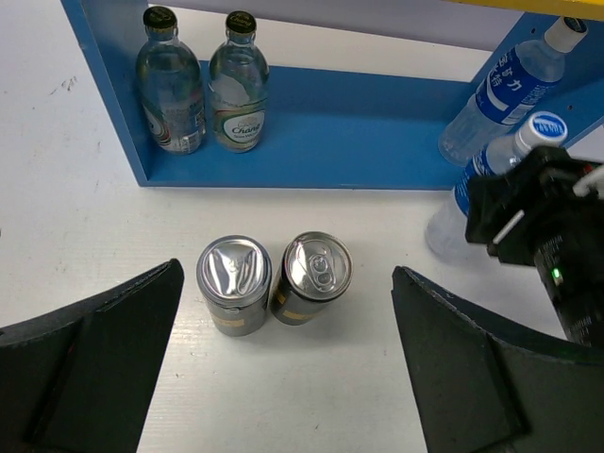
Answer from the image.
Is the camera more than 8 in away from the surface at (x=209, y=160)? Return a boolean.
True
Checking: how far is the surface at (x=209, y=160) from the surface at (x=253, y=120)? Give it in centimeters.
8.4 cm
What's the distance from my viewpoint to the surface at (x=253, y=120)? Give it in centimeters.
41.2 cm
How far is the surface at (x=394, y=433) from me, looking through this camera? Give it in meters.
0.383 m
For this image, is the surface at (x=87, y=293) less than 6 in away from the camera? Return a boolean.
False
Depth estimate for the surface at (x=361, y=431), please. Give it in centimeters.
37.8 cm
